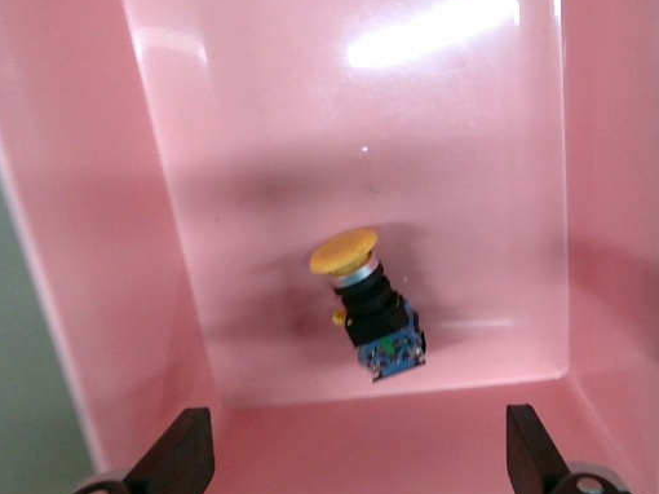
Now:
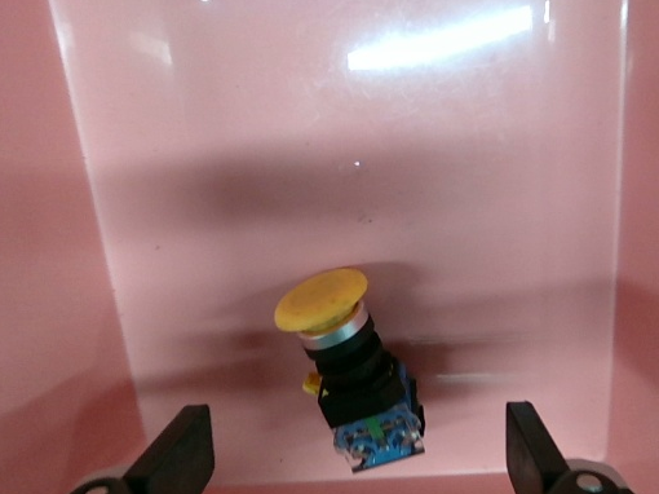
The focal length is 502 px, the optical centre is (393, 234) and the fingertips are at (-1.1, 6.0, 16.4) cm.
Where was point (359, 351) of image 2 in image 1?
[373, 287]
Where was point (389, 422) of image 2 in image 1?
[398, 341]
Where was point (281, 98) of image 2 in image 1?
[306, 103]
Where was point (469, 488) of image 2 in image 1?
[464, 399]
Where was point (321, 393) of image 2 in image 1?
[346, 322]
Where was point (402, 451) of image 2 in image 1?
[409, 363]
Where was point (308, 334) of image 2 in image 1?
[334, 276]
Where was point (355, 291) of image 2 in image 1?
[369, 243]
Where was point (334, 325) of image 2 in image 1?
[353, 268]
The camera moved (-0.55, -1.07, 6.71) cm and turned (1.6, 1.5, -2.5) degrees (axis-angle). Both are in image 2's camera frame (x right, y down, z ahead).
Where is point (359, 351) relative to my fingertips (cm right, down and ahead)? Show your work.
Same point in image 1: (373, 287)
Lens distortion: small
With the camera's turn undone = (373, 287) rotated by (-1.6, -1.5, 2.5) degrees = (357, 300)
Shift in y = 300 − 351 = -51 px
Pixels from centre = 300 − 234 = 66 px
Depth = (focal length × move down − pixels from centre × move ahead) ÷ shift = (502 × (-1.07) − 66 × 6.71) ÷ (-51) = (-537.14 − 442.86) ÷ (-51) = -980 ÷ (-51) = 19.2 cm
Right of the camera = (x − centre x) × depth ÷ focal length = (359 − 393) × 19.2 ÷ 502 = -1.3 cm
Down from the camera = (y − centre y) × depth ÷ focal length = (351 − 234) × 19.2 ÷ 502 = 4.5 cm
Offset = (right, down, depth) − fingertips = (-1.3, 4.5, 19.2) − (-1.1, 6.0, 16.4) = (-0.2, -1.5, 2.8) cm
Between the fingers? no
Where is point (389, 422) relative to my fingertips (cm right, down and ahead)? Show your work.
Same point in image 1: (398, 341)
Lens distortion: small
With the camera's turn undone = (398, 341) rotated by (-1.6, -1.5, 2.5) degrees = (380, 356)
Shift in y = 356 − 422 = -66 px
Pixels from centre = 356 − 234 = 122 px
Depth = (focal length × move down − pixels from centre × move ahead) ÷ shift = (502 × (-1.07) − 122 × 6.71) ÷ (-66) = (-537.14 − 818.62) ÷ (-66) = -1355.76 ÷ (-66) = 20.5 cm
Right of the camera = (x − centre x) × depth ÷ focal length = (389 − 393) × 20.5 ÷ 502 = -0.2 cm
Down from the camera = (y − centre y) × depth ÷ focal length = (422 − 234) × 20.5 ÷ 502 = 7.7 cm
Offset = (right, down, depth) − fingertips = (-0.2, 7.7, 20.5) − (-1.1, 6.0, 16.4) = (0.9, 1.7, 4.1) cm
Between the fingers? no
